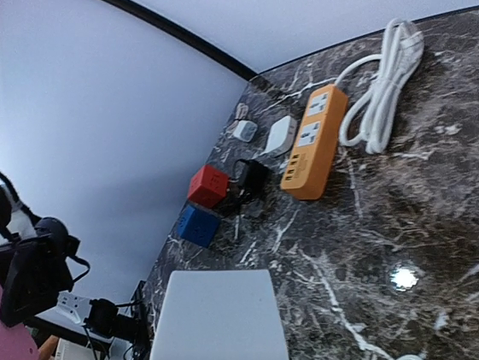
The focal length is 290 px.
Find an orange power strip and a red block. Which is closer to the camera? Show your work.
Orange power strip: pixel (313, 151), depth ≈ 33.0 cm
Red block: pixel (209, 183), depth ≈ 57.5 cm
Compare the depths: 33.0 < 57.5
Closer: orange power strip
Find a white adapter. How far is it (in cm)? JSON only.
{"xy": [281, 137], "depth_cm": 44.8}
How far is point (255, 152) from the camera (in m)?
0.55
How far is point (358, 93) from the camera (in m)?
0.34
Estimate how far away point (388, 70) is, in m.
0.25
